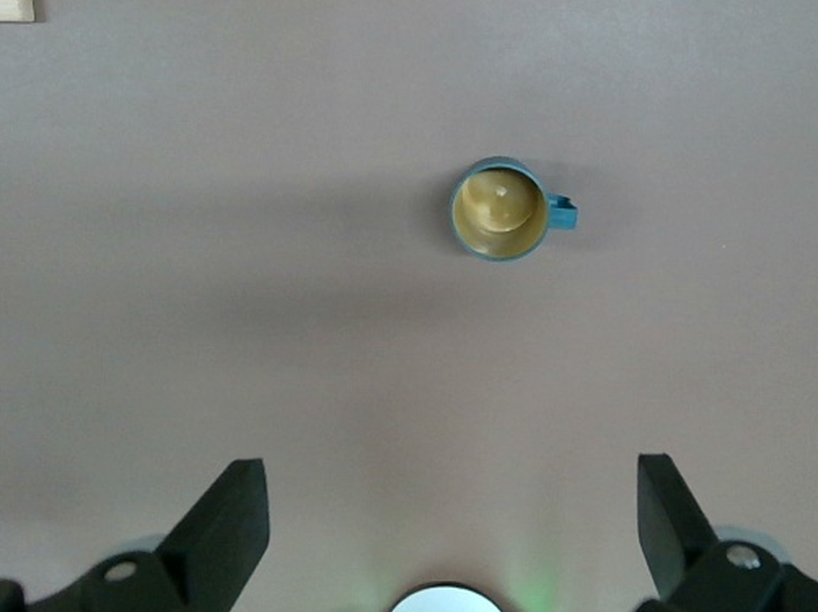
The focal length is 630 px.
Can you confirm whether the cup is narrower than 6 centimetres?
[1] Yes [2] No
[2] No
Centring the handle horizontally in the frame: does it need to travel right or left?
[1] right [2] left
[2] left
